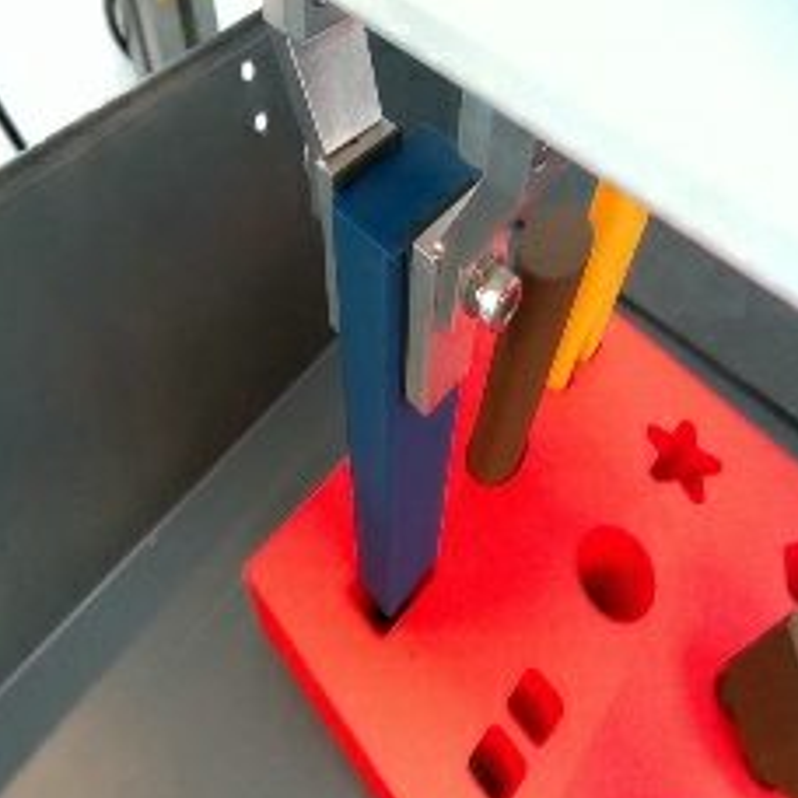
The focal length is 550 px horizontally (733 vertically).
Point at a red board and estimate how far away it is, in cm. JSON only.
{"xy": [512, 733], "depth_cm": 21.6}
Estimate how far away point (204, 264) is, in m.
0.280
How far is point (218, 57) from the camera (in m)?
0.256
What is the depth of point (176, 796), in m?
0.248
